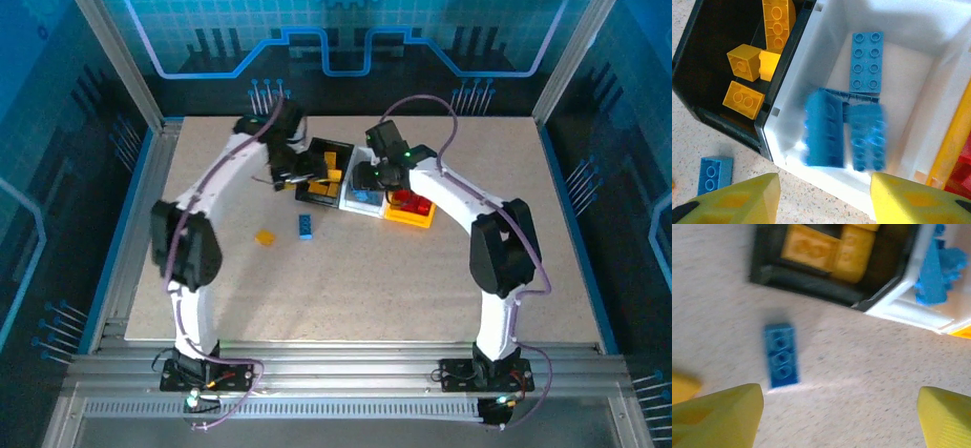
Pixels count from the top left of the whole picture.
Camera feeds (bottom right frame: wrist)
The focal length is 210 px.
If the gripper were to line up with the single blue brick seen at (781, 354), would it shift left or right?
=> Left.
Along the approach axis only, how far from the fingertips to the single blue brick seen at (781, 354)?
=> 10.9 centimetres.
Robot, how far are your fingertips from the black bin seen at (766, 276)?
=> 12.4 centimetres.
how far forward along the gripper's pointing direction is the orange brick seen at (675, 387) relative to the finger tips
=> 7.7 centimetres.
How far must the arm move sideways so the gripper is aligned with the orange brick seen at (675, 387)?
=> Left 15.4 centimetres.
